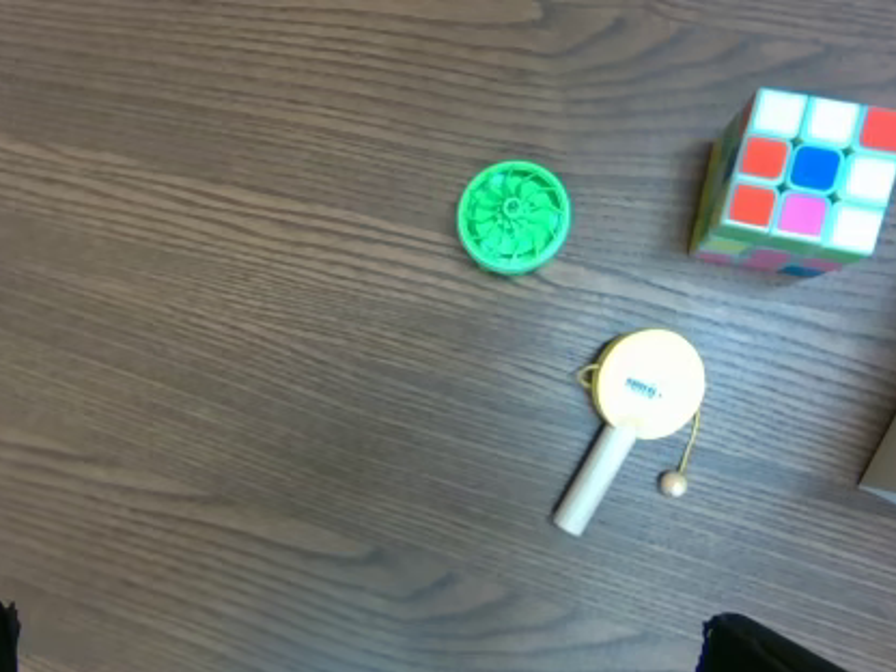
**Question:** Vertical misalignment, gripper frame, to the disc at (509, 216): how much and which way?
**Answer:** 0.2 cm up

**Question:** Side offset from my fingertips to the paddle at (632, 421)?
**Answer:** 12.2 cm right

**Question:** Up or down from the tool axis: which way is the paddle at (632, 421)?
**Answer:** Down

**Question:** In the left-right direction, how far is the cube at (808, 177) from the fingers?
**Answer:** 17.2 cm right

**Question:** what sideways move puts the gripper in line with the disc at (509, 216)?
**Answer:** 6.8 cm right

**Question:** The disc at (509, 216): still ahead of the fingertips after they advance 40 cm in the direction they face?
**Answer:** No

